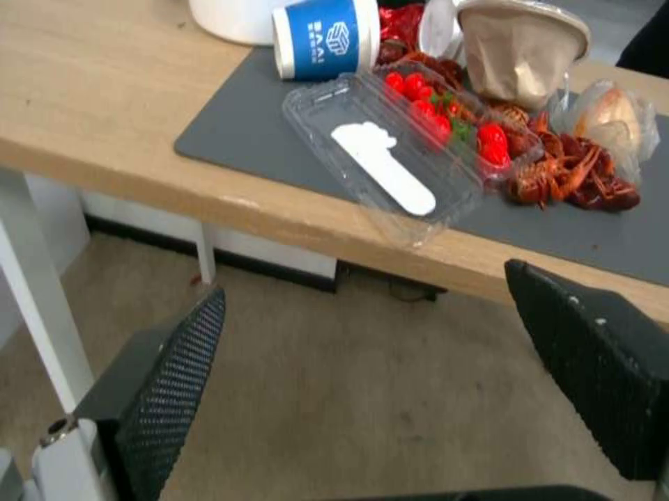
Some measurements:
Prompt: Find out if the surface at [317, 339] is farther than 70 centimetres from the camera
Options: Yes | No
Response: Yes

Prompt: Report the point-to-point distance between the surface at [237, 148] and the surface at [118, 243].
Options: 110.4 centimetres | 75.5 centimetres | 51.7 centimetres | 161.4 centimetres
Response: 110.4 centimetres

Prompt: What's the camera's distance to the surface at [237, 148]?
Options: 63.2 centimetres | 29.9 centimetres
Response: 29.9 centimetres

Prompt: What's the depth of the surface at [118, 243] in this frame?
Options: 117.2 centimetres | 71.9 centimetres
Response: 117.2 centimetres

Prompt: Which object lies further away from the lens, the surface at [403, 407] or the surface at [177, 383]?
Options: the surface at [403, 407] | the surface at [177, 383]
Response: the surface at [403, 407]

Prompt: Who's closer to the camera, the surface at [523, 170] or the surface at [207, 76]?
Options: the surface at [207, 76] | the surface at [523, 170]
Response: the surface at [523, 170]

Prompt: I'd like to know the distance between the surface at [523, 170] and the surface at [207, 76].
Options: 34.2 centimetres | 18.6 centimetres
Response: 34.2 centimetres

